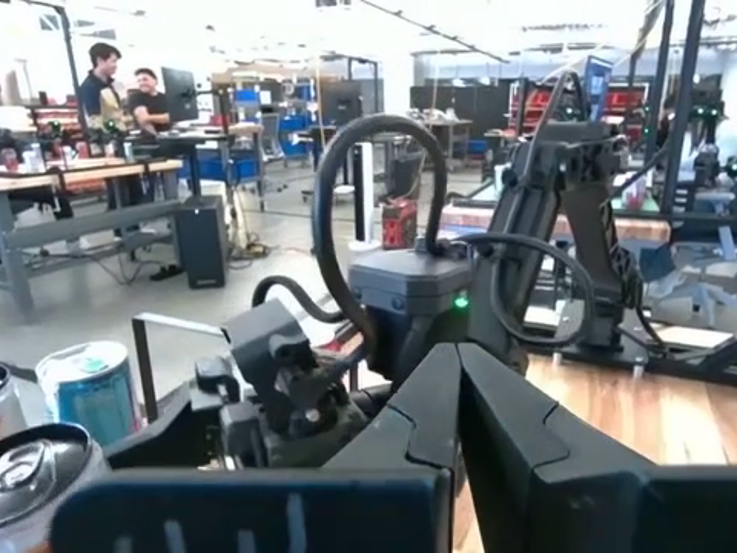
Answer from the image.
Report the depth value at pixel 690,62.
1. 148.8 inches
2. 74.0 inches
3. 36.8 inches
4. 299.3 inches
2
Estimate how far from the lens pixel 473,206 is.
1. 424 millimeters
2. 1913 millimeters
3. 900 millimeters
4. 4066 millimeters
2
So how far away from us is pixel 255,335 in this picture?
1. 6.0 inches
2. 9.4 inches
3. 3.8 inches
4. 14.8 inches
2
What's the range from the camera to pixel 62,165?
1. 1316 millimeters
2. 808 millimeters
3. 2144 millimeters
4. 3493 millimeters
4
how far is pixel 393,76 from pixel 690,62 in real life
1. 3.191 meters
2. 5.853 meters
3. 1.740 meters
1
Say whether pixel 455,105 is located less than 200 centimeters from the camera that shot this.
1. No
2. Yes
1
